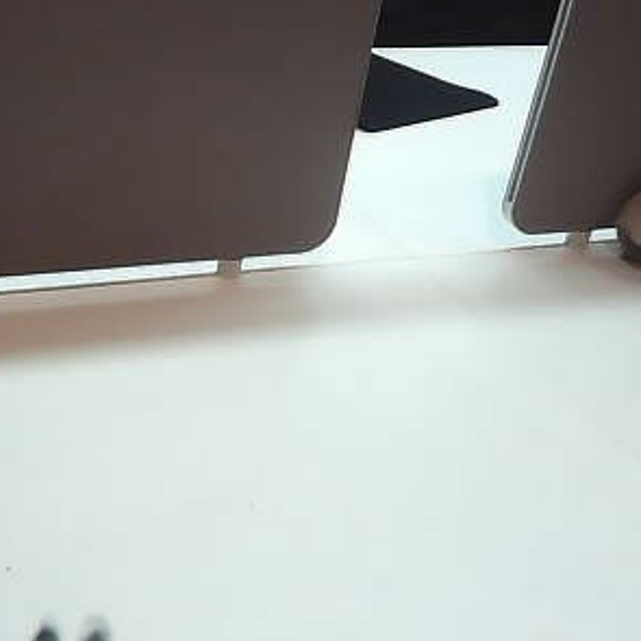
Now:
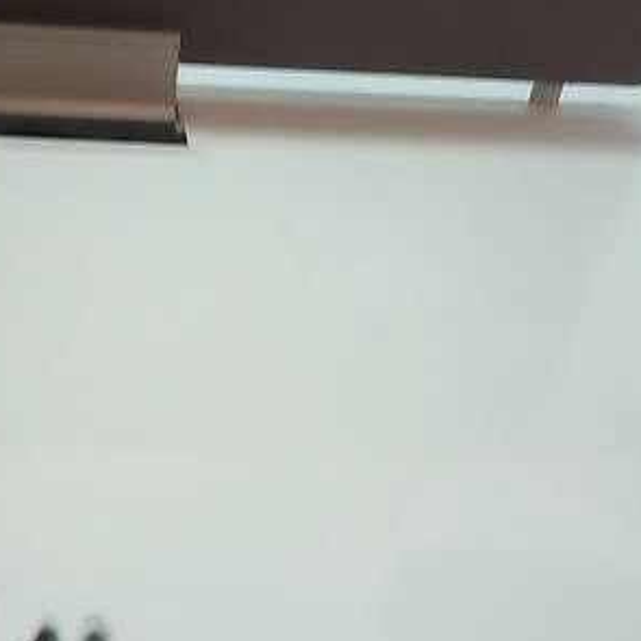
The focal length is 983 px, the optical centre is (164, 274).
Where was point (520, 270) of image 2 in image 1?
[195, 521]
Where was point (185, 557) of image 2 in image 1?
out of view
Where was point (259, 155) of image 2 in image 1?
out of view
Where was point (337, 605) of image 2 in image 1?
out of view
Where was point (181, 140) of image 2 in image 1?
out of view
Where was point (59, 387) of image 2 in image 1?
out of view
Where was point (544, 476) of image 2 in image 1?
out of view
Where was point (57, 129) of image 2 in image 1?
out of view
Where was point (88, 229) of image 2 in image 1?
out of view
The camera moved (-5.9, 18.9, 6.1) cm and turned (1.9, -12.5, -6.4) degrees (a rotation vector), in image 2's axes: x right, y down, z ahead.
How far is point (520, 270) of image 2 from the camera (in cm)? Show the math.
In image 1: (195, 521)
Lens distortion: small
With the camera's turn undone = (195, 521) rotated by (-1.9, 12.5, 6.4) degrees = (384, 578)
Shift in y = 578 - 270 = 308 px
Pixels from centre = 578 - 274 = 304 px
Depth = (focal length * move down - pixels from centre * move ahead) / shift = (983 * 18.9 - 304 * 6.1) / 308 = (18578.7 - 1854.4) / 308 = 16724.3 / 308 = 54.3 cm
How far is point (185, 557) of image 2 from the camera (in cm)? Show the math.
In image 1: out of view, so can't triangulate
Depth: about 32.9 cm
